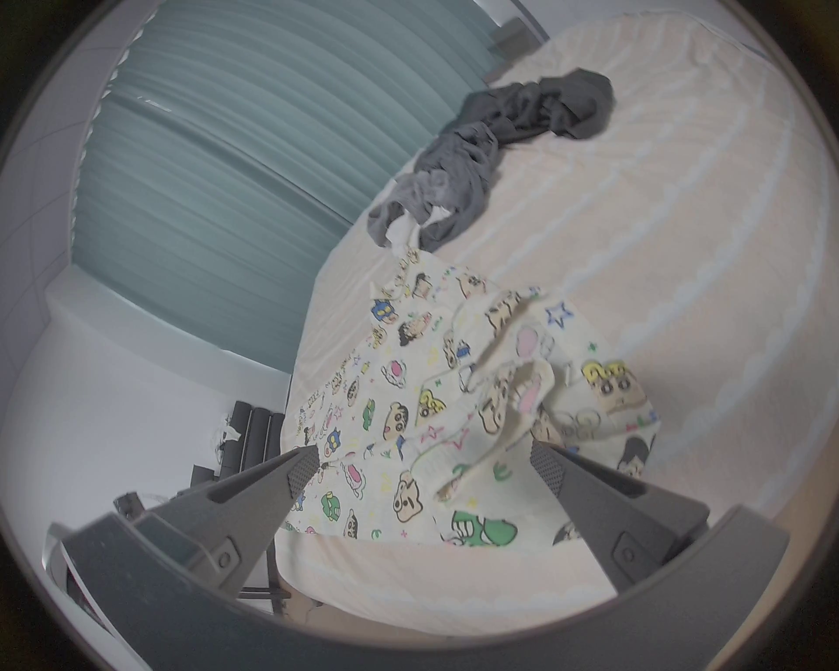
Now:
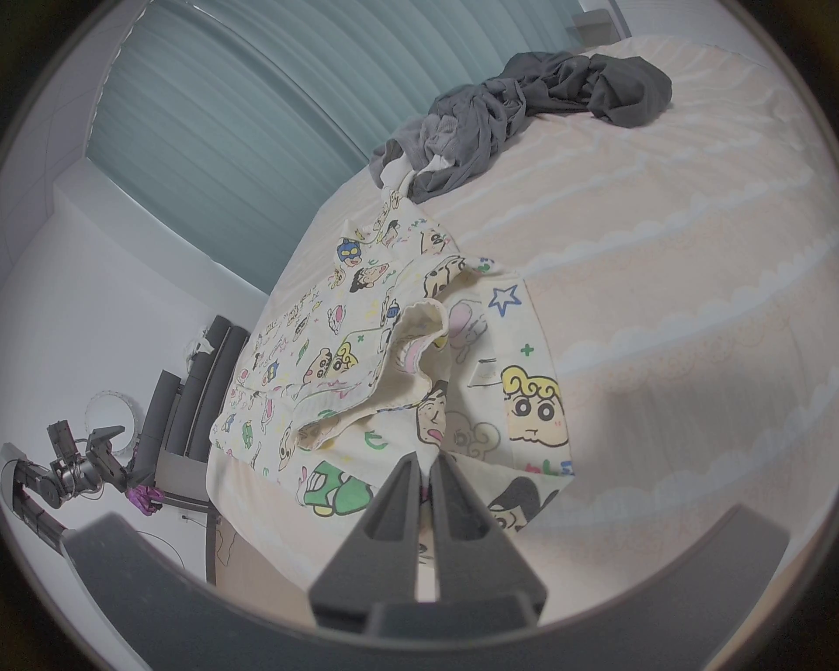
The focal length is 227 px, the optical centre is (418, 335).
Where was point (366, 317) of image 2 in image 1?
[429, 364]
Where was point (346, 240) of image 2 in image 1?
[377, 301]
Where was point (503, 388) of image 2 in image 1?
[587, 380]
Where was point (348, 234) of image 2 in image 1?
[377, 295]
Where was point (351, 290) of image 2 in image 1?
[402, 344]
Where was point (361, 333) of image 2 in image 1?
[436, 379]
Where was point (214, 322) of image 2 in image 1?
[235, 408]
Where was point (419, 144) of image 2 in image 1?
[418, 200]
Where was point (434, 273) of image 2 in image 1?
[494, 310]
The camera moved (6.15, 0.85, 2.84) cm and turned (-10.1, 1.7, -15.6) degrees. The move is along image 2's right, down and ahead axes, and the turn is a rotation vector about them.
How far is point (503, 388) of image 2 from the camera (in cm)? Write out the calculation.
Match in image 1: (587, 380)
Lens distortion: too large to triangulate
Estimated depth ≈ 12.4 cm
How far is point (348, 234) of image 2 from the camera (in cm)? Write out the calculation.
Match in image 1: (377, 295)
Lens distortion: too large to triangulate
Estimated depth ≈ 33.8 cm
